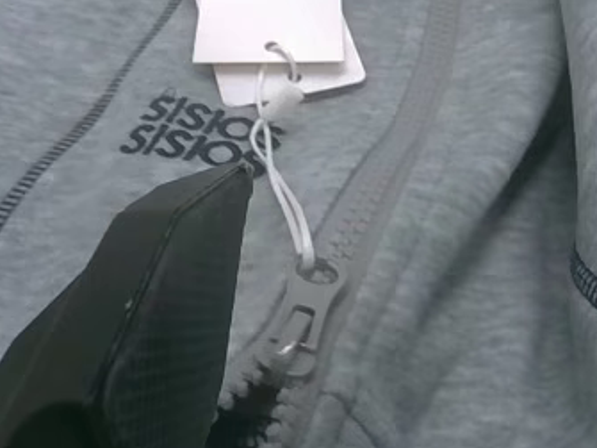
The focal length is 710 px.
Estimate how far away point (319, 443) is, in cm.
11.8
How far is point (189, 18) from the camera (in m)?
0.185
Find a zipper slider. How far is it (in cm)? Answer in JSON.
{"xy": [286, 354], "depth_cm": 12.4}
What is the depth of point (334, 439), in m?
0.119
